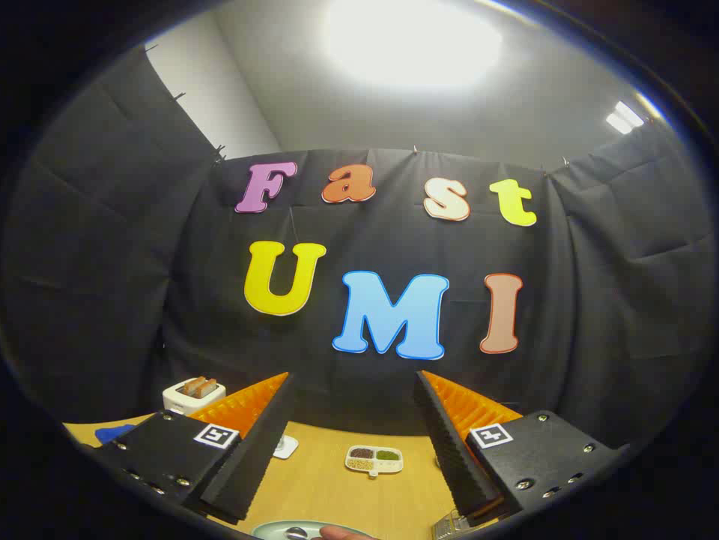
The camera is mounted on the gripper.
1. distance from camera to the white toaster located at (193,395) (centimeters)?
41.9
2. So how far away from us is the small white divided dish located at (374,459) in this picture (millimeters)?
463
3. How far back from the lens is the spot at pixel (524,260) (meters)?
0.719
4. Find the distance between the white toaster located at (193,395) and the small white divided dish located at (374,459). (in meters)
0.506
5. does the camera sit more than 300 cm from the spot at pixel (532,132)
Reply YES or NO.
NO
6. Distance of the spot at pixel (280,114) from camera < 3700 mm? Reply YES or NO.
YES
